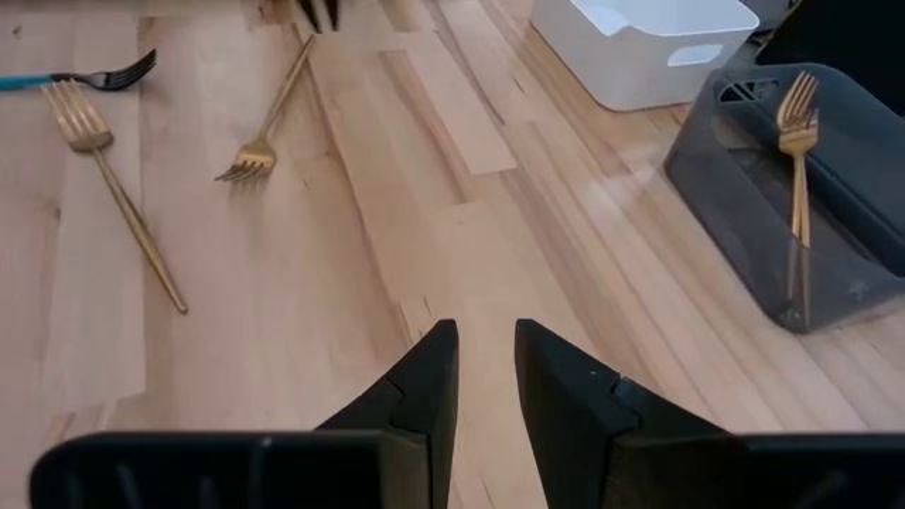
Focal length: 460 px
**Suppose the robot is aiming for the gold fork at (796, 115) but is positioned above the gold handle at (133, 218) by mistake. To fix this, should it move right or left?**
right

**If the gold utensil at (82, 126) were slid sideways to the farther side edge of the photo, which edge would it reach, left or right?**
right

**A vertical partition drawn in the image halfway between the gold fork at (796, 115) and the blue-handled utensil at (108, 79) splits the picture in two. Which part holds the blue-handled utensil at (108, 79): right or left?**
left

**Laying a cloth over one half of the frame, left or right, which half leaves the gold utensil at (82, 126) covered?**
left

